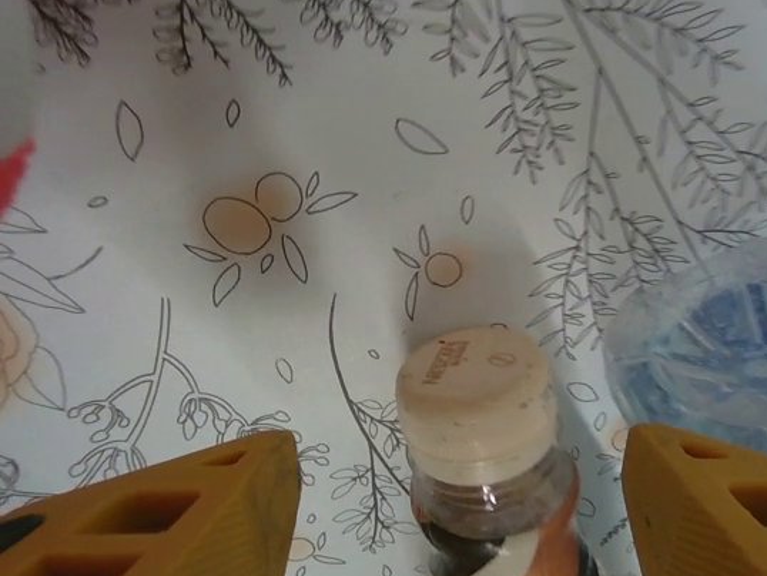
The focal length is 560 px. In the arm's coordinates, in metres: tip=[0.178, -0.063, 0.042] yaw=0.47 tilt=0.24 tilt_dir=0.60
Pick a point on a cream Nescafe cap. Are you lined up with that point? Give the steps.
Cream Nescafe cap: at (474, 391)
Where the gripper would land: (446, 412)
Gap right in the image ≈ 0.006 m
Gap up in the image ≈ 0.003 m
Image right, in the arm's axes = (cos(yaw), sin(yaw)) = (cos(0.47), sin(0.47)) = (0.892, 0.453)
Image up, in the arm's axes = (-sin(yaw), cos(yaw)) = (-0.453, 0.892)
Move = gap right × image right + gap up × image up = 0.006 × (0.892, 0.453) + 0.003 × (-0.453, 0.892) = (0.004, 0.005) m
Goal = tip + move = (0.178, -0.063) + (0.004, 0.005) = (0.182, -0.058) m
Length of the move = √(0.004² + 0.005²) = 0.006 m
Lined up (within 0.02 m)? 0.006 < 0.02, so yes
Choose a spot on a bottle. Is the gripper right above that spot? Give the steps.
Bottle: at (495, 486)
Where the gripper would land: (446, 412)
Gap right in the image ≈ 0.007 m
Gap up in the image ≈ -0.015 m
Image right, in the arm's axes = (cos(yaw), sin(yaw)) = (cos(0.47), sin(0.47)) = (0.892, 0.453)
Image up, in the arm's axes = (-sin(yaw), cos(yaw)) = (-0.453, 0.892)
Move = gap right × image right + gap up × image up = 0.007 × (0.892, 0.453) + (-0.015) × (-0.453, 0.892) = (0.013, -0.010) m
Goal = tip + move = (0.178, -0.063) + (0.013, -0.010) = (0.191, -0.073) m
Length of the move = √(0.013² + (-0.010)²) = 0.016 m
Lined up (within 0.02 m)? 0.016 < 0.02, so yes
